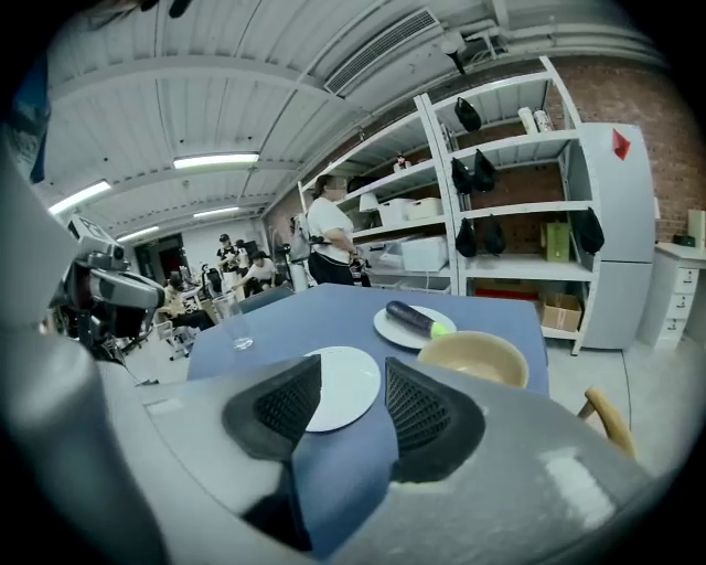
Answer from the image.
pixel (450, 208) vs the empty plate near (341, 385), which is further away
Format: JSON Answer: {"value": "pixel (450, 208)"}
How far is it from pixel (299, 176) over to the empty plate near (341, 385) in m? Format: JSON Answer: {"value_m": 3.78}
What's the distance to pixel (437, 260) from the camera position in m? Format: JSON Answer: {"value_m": 1.16}
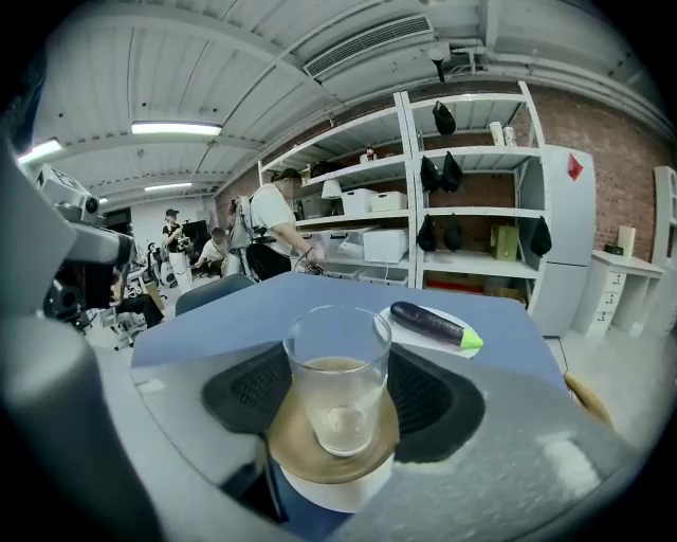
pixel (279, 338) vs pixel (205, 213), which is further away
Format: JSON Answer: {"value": "pixel (205, 213)"}
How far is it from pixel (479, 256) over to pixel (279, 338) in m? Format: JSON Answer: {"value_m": 1.61}
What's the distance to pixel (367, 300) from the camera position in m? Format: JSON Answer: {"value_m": 0.38}
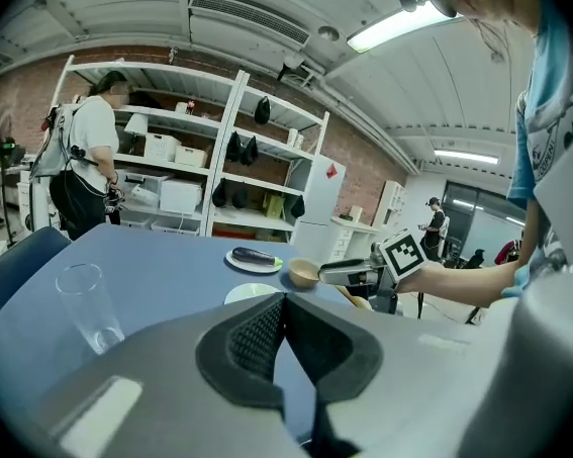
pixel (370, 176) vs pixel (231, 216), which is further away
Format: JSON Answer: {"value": "pixel (370, 176)"}
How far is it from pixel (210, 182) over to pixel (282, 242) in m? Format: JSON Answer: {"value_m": 1.17}
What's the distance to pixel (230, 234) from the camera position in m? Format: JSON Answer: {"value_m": 2.01}
